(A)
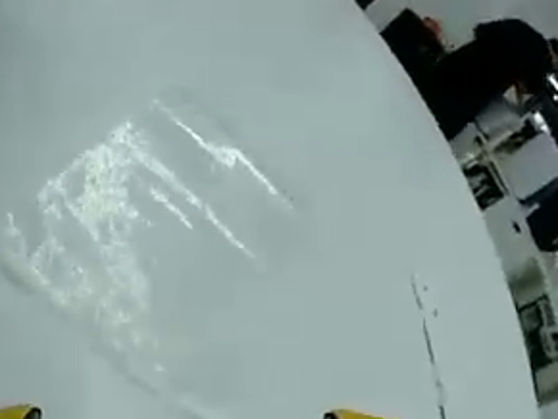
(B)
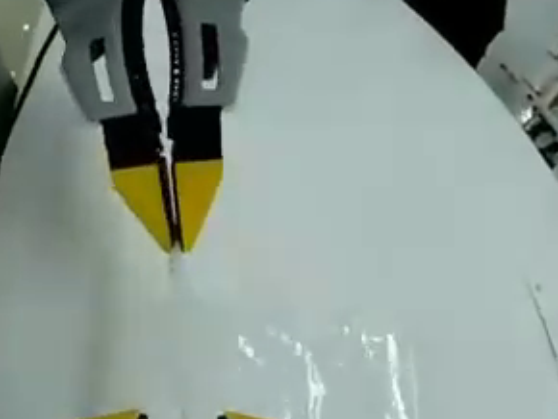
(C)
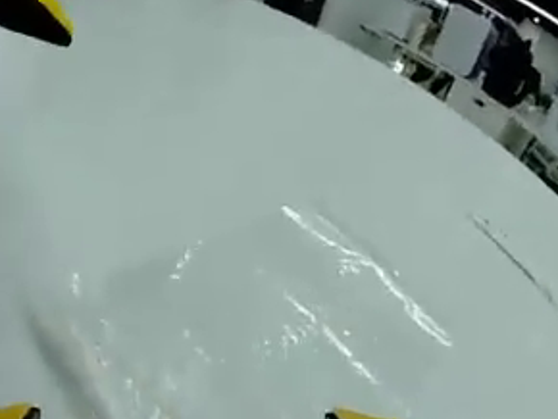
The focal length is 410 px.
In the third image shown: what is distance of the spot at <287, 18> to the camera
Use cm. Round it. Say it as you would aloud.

one hundred twenty-nine centimetres

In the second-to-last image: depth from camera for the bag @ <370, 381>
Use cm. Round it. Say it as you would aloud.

twenty-six centimetres

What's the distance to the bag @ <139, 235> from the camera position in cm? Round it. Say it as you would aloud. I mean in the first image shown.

twenty-five centimetres

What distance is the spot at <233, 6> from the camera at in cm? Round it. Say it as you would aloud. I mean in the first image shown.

fifty-six centimetres

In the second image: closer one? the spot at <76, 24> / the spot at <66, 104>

the spot at <76, 24>

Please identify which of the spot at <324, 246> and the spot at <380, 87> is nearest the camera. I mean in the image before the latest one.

the spot at <324, 246>

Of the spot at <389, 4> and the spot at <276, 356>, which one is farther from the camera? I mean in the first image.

the spot at <389, 4>

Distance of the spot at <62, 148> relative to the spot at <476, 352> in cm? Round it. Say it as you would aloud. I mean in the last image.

thirty-seven centimetres

